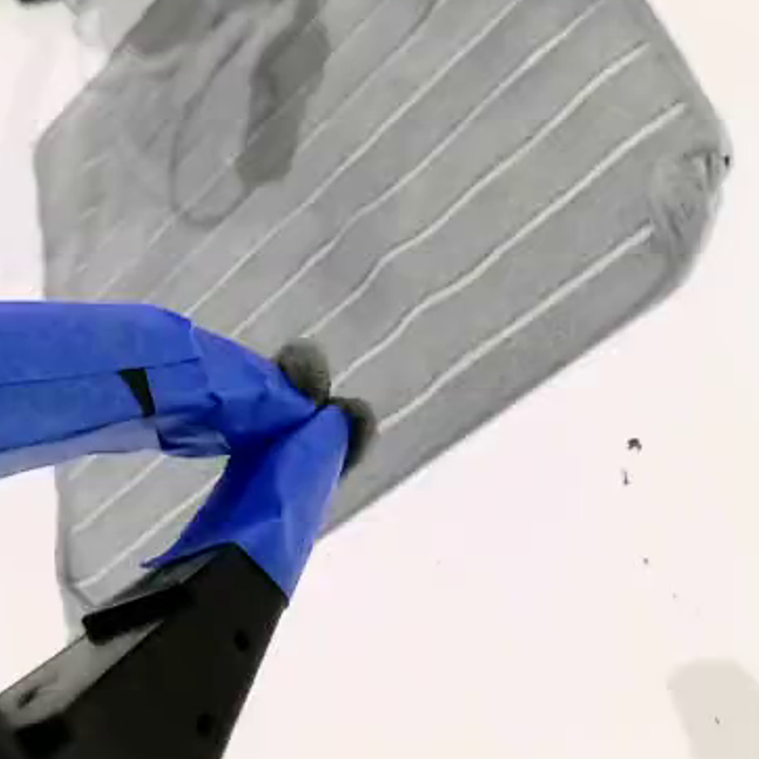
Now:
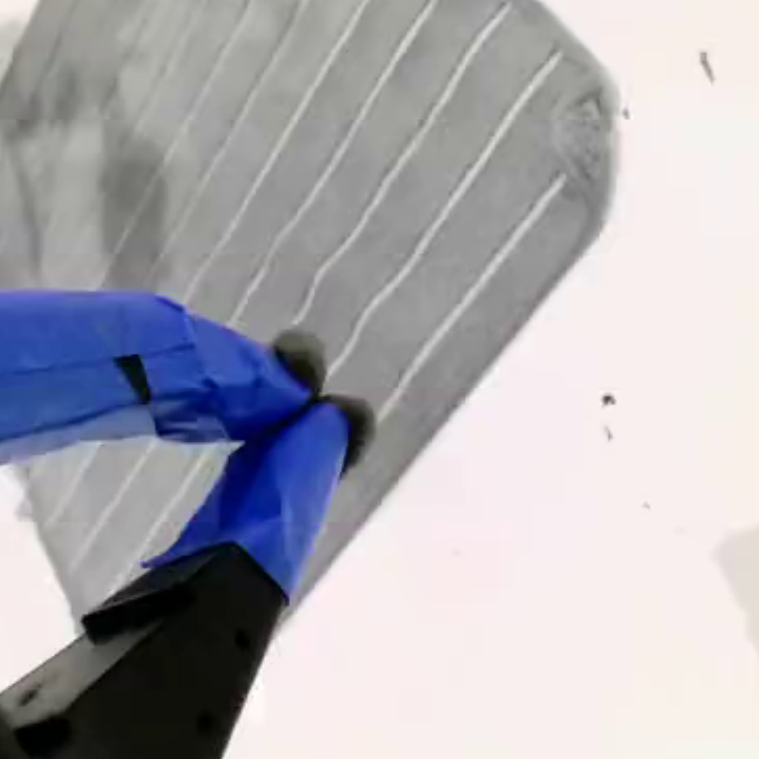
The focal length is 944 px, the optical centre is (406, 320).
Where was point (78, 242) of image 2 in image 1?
[167, 178]
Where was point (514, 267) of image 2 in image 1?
[578, 300]
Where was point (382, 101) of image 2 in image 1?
[494, 109]
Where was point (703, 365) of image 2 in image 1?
[743, 445]
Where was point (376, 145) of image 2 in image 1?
[476, 150]
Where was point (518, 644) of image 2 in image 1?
[475, 678]
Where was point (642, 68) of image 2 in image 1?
out of view
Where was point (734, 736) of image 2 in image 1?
out of view
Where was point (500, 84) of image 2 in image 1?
[614, 118]
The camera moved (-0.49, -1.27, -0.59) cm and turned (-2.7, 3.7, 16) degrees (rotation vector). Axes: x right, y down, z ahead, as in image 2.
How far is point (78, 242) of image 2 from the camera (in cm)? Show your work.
Same point in image 1: (167, 178)
Lens distortion: small
With the camera's turn undone = (167, 178) rotated by (2.7, -3.7, -16) degrees = (63, 212)
Parallax in y = 212 - 242 = -30 px
Pixels from centre = 212 - 320 = -108 px
Depth = (focal length * move down - pixels from centre * move ahead) / parallax = (944 * (-1.27) - (-108) * (-0.59)) / (-30) = (-1198.88 - 63.72) / (-30) = -1262.6 / (-30) = 42.1 cm
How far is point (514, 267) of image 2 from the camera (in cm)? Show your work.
Same point in image 1: (578, 300)
Lens distortion: small
With the camera's turn undone = (578, 300) rotated by (2.7, -3.7, -16) degrees = (499, 218)
Parallax in y = 218 - 267 = -49 px
Pixels from centre = 218 - 320 = -102 px
Depth = (focal length * move down - pixels from centre * move ahead) / parallax = (944 * (-1.27) - (-102) * (-0.59)) / (-49) = (-1198.88 - 60.18) / (-49) = -1259.06 / (-49) = 25.7 cm
